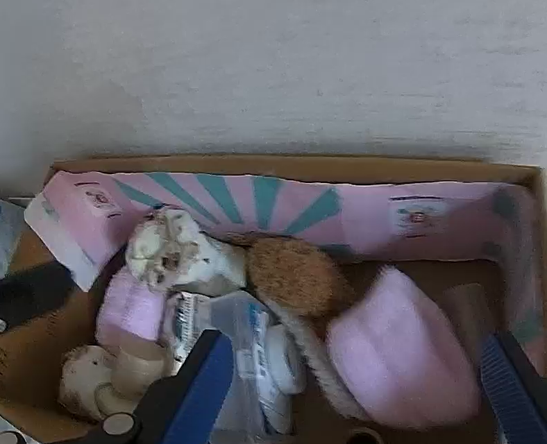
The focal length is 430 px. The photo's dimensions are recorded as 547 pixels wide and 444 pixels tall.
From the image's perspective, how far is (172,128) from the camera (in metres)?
0.221

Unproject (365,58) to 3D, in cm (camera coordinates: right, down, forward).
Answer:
(3.5, -6.5, 15.8)

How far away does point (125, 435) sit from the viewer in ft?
0.250

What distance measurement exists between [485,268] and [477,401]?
0.083 metres

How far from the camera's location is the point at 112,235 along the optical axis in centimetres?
30.6

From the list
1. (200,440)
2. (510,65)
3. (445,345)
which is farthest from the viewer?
(445,345)

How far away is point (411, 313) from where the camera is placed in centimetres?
21.2

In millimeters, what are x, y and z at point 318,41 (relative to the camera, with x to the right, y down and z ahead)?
(16, -71, 158)

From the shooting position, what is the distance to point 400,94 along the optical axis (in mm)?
168

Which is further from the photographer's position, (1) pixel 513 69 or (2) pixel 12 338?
(2) pixel 12 338

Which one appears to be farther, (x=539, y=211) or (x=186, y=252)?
(x=186, y=252)

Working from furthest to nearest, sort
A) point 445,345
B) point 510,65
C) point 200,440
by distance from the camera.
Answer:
point 445,345
point 510,65
point 200,440

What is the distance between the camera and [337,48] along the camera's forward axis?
0.520 ft

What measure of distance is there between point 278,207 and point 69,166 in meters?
0.148

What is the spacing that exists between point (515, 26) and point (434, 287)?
0.168m

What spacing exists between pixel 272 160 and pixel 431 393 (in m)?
0.146

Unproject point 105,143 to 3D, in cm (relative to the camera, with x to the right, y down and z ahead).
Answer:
(-10.6, -4.7, 24.8)

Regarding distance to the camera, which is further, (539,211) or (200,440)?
(539,211)

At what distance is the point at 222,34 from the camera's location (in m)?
0.164

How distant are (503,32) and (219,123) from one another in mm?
139

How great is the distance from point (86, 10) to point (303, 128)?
0.392 feet

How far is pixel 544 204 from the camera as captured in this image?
0.517ft

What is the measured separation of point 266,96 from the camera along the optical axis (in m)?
0.190
